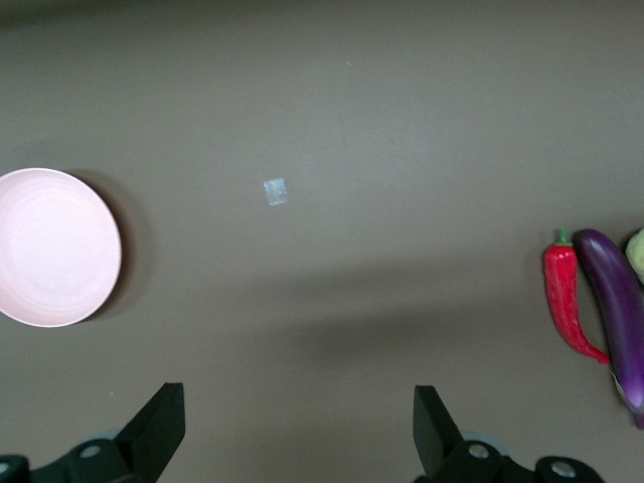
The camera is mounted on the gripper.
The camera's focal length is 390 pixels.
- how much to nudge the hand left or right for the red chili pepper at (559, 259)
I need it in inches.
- 10.9in right.
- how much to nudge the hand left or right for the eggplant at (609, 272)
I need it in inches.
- 13.0in right.
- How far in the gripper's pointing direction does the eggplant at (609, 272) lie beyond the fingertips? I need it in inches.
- 10.8in.
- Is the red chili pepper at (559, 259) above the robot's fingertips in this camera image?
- Yes.
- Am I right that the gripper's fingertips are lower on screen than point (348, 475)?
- No.
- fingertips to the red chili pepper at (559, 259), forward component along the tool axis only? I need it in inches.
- 11.0in.
